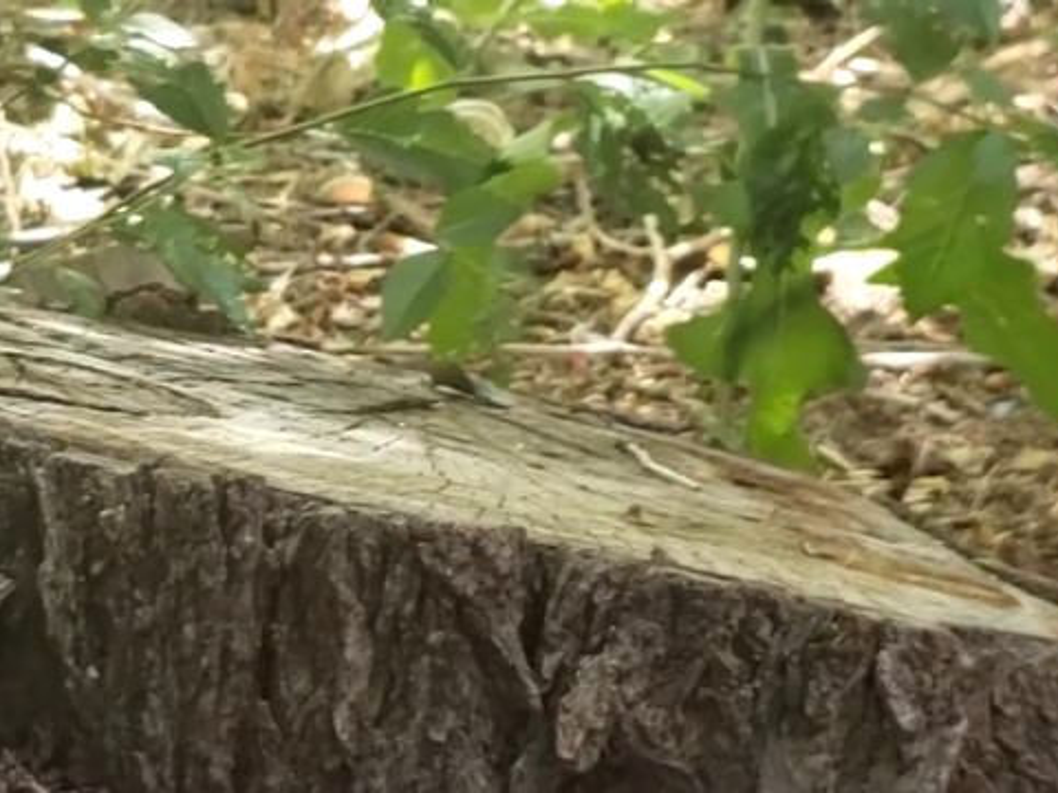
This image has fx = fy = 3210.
Which has the lower depth value, the green leaf seen at (781,155) or pixel (918,439)? the green leaf seen at (781,155)
Does pixel (856,413) lie farther from the camera than pixel (543,549)? yep
How far off is pixel (697,272) from whoever took this picture, in m? 1.66 meters
Could you tell me how far apart pixel (856,413) and the green leaf seen at (781,155) really are, in m? 0.37 meters
Distance, pixel (918,439) to pixel (697,272), in m? 0.22 meters
